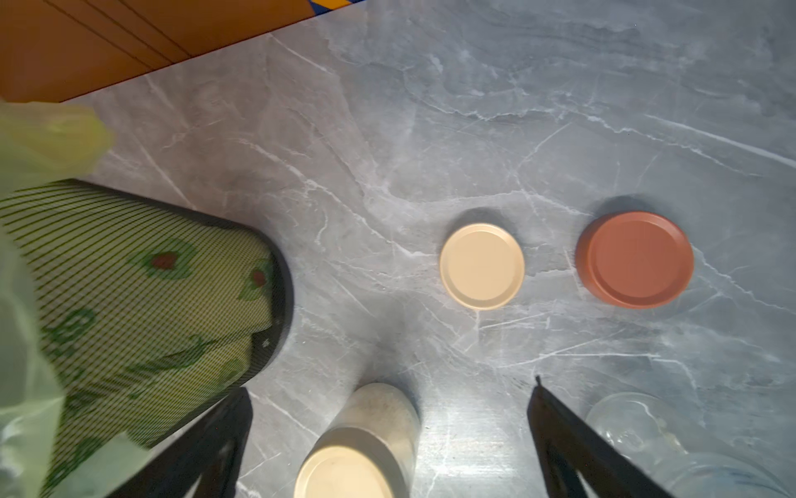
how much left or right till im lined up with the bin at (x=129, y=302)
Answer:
Left 160 mm.
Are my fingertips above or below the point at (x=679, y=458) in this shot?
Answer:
Above.
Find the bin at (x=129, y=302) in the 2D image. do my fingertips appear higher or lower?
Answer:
Lower.
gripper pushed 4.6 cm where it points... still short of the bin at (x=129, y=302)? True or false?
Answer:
True.
